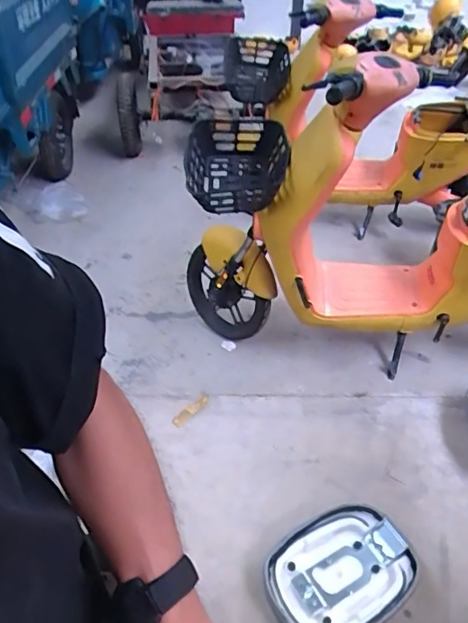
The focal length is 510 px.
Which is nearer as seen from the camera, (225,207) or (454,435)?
(225,207)

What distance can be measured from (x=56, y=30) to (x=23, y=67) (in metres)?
0.200

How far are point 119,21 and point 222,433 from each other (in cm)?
166.9

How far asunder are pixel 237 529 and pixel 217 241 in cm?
101.1

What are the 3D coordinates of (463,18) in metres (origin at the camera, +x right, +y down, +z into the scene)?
(0.898, -1.147, 2.038)

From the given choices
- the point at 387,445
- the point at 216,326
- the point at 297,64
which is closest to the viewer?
the point at 297,64

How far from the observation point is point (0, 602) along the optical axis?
0.279 m

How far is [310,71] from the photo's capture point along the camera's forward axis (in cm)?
164.8

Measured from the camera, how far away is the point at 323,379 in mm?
2296

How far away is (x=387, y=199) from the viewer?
2657 mm

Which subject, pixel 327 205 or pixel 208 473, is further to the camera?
pixel 327 205

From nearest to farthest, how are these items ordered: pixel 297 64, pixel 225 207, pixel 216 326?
pixel 225 207
pixel 297 64
pixel 216 326

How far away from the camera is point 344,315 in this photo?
2110mm

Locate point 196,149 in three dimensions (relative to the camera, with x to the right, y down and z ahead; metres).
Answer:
(-0.101, -0.434, 1.393)

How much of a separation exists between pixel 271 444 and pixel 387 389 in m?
0.613

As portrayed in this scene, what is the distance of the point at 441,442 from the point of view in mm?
2075

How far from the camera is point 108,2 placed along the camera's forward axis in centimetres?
193.8

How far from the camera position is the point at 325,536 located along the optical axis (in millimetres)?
1674

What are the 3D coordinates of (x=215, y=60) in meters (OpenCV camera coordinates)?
(-0.065, -0.862, 1.789)

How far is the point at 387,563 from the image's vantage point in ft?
5.120

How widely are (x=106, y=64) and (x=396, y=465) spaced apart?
195.6 cm

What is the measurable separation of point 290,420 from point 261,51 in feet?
4.482

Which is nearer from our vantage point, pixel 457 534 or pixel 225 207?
pixel 225 207
